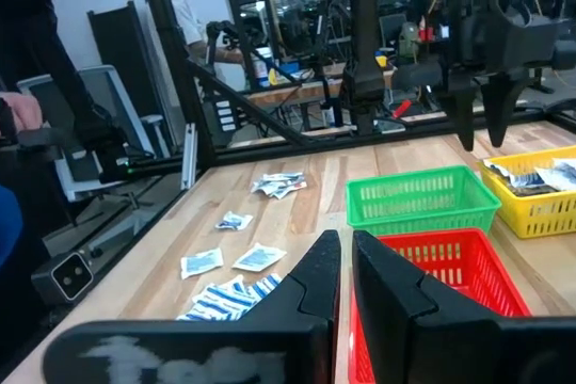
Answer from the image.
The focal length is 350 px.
Robot self-check: advance 300 mm in gripper direction; still short of the red tray at x=465, y=280? (yes/no)
no
Camera view: the red tray at x=465, y=280 left or right of the gripper?
Should be right.
